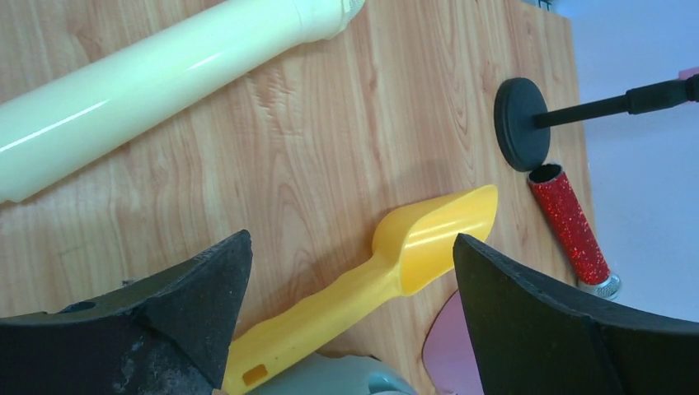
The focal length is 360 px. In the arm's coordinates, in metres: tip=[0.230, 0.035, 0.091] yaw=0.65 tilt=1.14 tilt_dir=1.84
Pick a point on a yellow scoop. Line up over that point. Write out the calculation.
Yellow scoop: pixel (418, 230)
Going straight down, the gripper lands at: (263, 240)
Error right in the image ~ 0.082 m
Error up in the image ~ 0.008 m
Image right, in the arm's axes = (cos(yaw), sin(yaw)) = (cos(0.65), sin(0.65)) = (0.796, 0.605)
Image up, in the arm's axes = (-sin(yaw), cos(yaw)) = (-0.605, 0.796)
Move = error right * image right + error up * image up = 0.082 * (0.796, 0.605) + 0.008 * (-0.605, 0.796) = (0.060, 0.056) m
Goal = tip + move = (0.230, 0.035) + (0.060, 0.056) = (0.290, 0.091) m
Distance to move = sqrt(0.060**2 + 0.056**2) = 0.082 m
Lined up before the move (within 0.02 m)? 0.082 >= 0.02, so no
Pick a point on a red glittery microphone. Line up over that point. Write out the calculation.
Red glittery microphone: pixel (549, 184)
Going straight down, the gripper lands at: (263, 240)
Error right in the image ~ 0.332 m
Error up in the image ~ 0.069 m
Image right, in the arm's axes = (cos(yaw), sin(yaw)) = (cos(0.65), sin(0.65)) = (0.796, 0.605)
Image up, in the arm's axes = (-sin(yaw), cos(yaw)) = (-0.605, 0.796)
Move = error right * image right + error up * image up = 0.332 * (0.796, 0.605) + 0.069 * (-0.605, 0.796) = (0.223, 0.256) m
Goal = tip + move = (0.230, 0.035) + (0.223, 0.256) = (0.453, 0.291) m
Distance to move = sqrt(0.223**2 + 0.256**2) = 0.340 m
Lined up before the move (within 0.02 m)? 0.340 >= 0.02, so no
